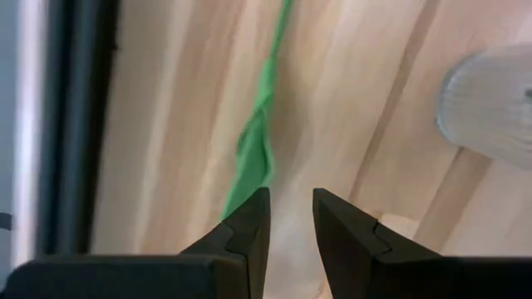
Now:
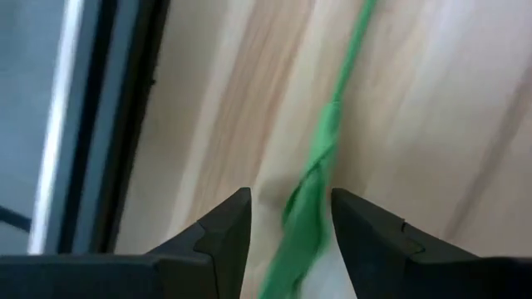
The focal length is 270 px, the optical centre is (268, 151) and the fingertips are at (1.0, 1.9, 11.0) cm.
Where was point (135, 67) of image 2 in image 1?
[102, 28]
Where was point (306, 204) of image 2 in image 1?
[254, 141]
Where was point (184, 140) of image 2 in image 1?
[151, 97]
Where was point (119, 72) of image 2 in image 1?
[88, 34]
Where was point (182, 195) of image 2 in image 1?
[153, 144]
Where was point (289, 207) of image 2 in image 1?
[241, 144]
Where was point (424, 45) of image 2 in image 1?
[340, 9]
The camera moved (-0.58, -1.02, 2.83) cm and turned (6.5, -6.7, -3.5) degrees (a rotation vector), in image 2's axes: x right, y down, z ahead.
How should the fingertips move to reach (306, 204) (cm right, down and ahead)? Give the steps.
Match in image 1: (254, 141)
Lens distortion: small
With the camera's turn undone = (254, 141) rotated by (-6.5, 6.7, 3.5) degrees = (285, 172)
Parallax in y = 172 - 204 = -32 px
Pixels from centre = 172 - 151 = 21 px
Depth = (focal length * move down - pixels from centre * move ahead) / parallax = (270 * (-1.02) - 21 * 2.83) / (-32) = (-275.4 - 59.43) / (-32) = -334.83 / (-32) = 10.5 cm
Right of the camera = (x - centre x) * depth / focal length = (306 - 268) * 10.5 / 270 = 1.5 cm
Down from the camera = (y - centre y) * depth / focal length = (204 - 151) * 10.5 / 270 = 2.1 cm
From the fingertips = (right, down, depth) - fingertips = (1.5, 2.1, 10.5) - (1.0, 1.9, 11.0) = (0.5, 0.2, -0.5) cm
If I closed now, would that point be between the fingertips? yes
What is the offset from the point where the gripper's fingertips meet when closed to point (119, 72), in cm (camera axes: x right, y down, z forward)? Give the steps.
Match in image 1: (88, 34)
Lens distortion: small
With the camera's turn undone = (88, 34) rotated by (-6.5, 6.7, 3.5) degrees = (142, 66)
Parallax in x = 142 - 119 = 23 px
Pixels from centre = 142 - 268 = -126 px
Depth = (focal length * move right - pixels from centre * move ahead) / parallax = (270 * (-0.58) - (-126) * 2.83) / 23 = (-156.6 - (-356.58)) / 23 = 199.98 / 23 = 8.7 cm
Right of the camera = (x - centre x) * depth / focal length = (119 - 268) * 8.7 / 270 = -4.8 cm
Down from the camera = (y - centre y) * depth / focal length = (72 - 151) * 8.7 / 270 = -2.5 cm
From the fingertips = (right, down, depth) - fingertips = (-4.8, -2.5, 8.7) - (1.0, 1.9, 11.0) = (-5.8, -4.4, -2.3) cm
If I closed now, would that point be between the fingertips? no
